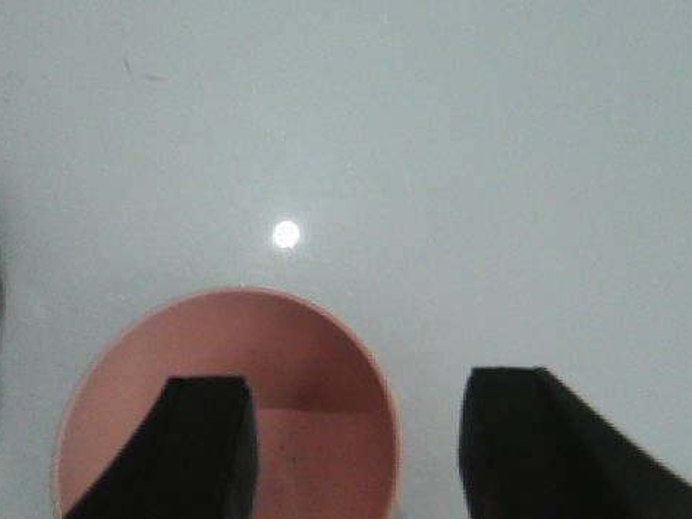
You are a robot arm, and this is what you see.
Question: Where in the image can you see the pink bowl?
Answer: (301, 392)

Question: For this image, determine the depth of the spot at (480, 97).
Answer: 43.3 centimeters

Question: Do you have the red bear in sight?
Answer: no

